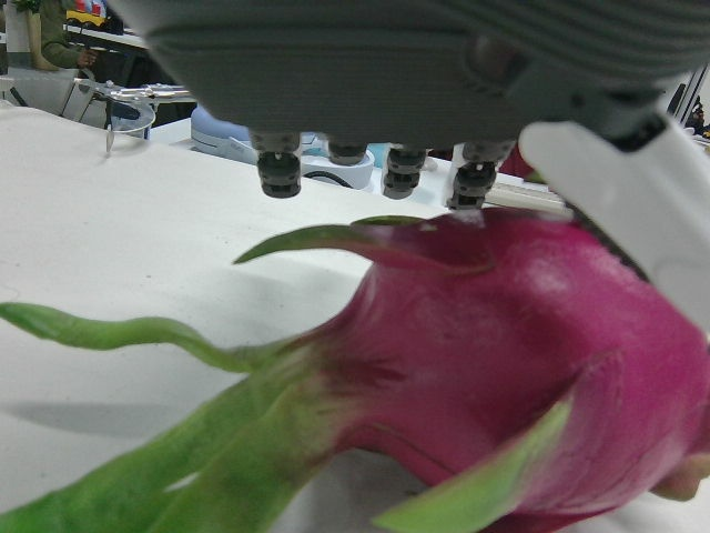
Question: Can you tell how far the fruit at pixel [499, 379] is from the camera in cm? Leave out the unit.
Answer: 13.1

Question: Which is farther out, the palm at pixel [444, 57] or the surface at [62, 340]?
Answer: surface at [62, 340]

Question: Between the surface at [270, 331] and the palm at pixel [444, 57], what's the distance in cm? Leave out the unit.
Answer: 19.4

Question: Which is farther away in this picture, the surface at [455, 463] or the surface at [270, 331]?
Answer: surface at [270, 331]

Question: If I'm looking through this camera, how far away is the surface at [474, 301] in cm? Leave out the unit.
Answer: 13.6

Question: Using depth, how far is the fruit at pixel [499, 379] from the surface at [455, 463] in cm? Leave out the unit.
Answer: 2.7

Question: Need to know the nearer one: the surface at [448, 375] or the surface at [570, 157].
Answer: surface at [570, 157]

